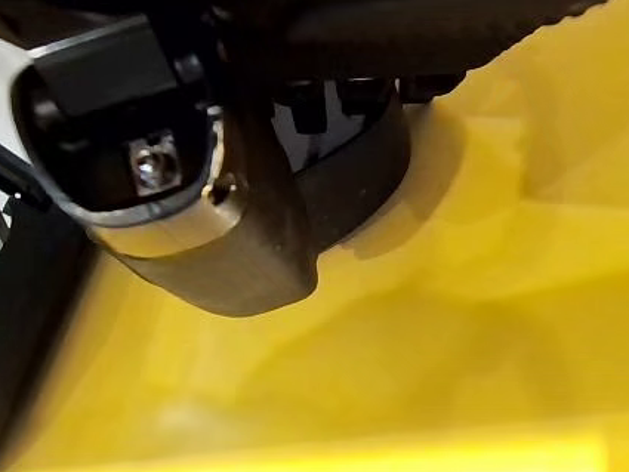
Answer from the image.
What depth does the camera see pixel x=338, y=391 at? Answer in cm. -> 13.2
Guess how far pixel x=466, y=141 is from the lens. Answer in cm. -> 16.0
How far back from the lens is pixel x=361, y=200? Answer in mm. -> 158
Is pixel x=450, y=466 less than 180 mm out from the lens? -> Yes.
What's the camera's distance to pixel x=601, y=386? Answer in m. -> 0.092
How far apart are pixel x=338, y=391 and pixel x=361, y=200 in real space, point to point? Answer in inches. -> 2.6
